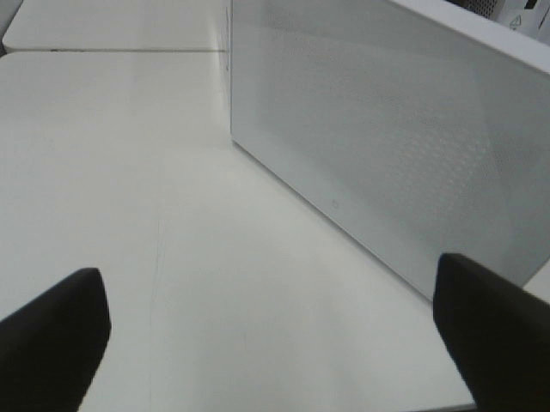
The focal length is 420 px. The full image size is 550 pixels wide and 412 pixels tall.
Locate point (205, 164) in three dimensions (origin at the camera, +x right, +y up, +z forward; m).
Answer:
(-0.083, 0.028, 0.519)

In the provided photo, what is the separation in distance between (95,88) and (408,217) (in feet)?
1.546

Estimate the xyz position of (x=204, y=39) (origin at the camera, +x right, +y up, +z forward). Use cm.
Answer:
(-11.7, 25.4, 72.9)

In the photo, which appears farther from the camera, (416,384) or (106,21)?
(106,21)

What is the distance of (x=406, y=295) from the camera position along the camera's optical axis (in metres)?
0.414

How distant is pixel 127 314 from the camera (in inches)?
14.99

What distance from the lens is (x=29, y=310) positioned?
94 mm

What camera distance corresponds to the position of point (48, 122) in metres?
0.553

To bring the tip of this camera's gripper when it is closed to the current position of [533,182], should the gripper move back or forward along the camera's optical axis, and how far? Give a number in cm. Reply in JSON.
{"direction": "forward", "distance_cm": 15.3}

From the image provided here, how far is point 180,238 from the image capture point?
1.446 ft

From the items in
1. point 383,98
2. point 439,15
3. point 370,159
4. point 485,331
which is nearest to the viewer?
point 485,331

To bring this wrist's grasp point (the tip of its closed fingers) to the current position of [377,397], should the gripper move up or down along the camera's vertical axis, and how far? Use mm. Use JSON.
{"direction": "down", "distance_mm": 139}

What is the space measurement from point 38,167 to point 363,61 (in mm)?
387

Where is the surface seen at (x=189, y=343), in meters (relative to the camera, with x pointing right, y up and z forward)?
(-0.072, -0.135, 0.366)

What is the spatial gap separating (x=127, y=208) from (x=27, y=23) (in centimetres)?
46.9

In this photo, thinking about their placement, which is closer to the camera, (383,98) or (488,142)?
(488,142)

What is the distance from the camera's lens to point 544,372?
0.078m

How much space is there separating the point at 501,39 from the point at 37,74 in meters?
0.608

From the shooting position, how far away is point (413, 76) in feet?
1.005

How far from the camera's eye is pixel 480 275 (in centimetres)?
10.4

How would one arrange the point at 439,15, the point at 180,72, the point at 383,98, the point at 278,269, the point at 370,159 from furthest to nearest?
the point at 180,72, the point at 278,269, the point at 370,159, the point at 383,98, the point at 439,15

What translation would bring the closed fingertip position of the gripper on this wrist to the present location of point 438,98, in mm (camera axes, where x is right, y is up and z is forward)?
(116, 94, 178)

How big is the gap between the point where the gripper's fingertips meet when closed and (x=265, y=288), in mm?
294

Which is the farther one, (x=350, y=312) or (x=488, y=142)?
(x=350, y=312)

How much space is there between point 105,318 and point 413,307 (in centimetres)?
34.7

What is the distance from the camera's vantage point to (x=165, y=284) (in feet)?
1.323

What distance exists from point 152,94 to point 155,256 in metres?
0.279
